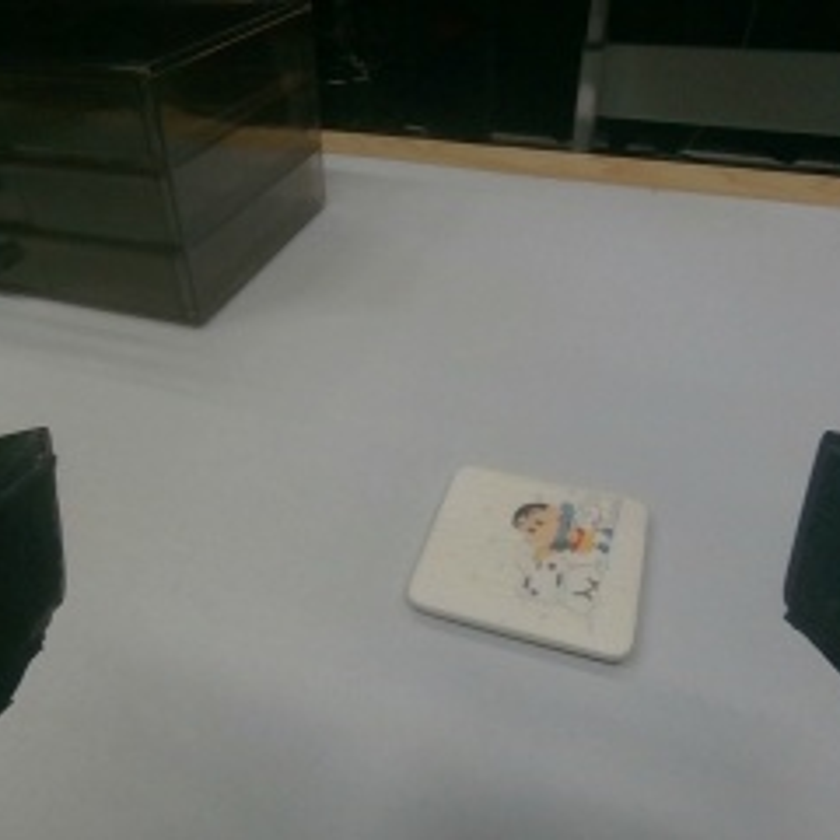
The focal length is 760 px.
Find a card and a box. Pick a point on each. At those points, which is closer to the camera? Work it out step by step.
Card: pixel (530, 572), depth ≈ 20.8 cm
Box: pixel (54, 148), depth ≈ 30.1 cm
Depths: 20.8 < 30.1
Closer to the camera: card
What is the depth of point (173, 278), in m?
0.316
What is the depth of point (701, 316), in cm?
31.2
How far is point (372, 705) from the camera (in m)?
0.186
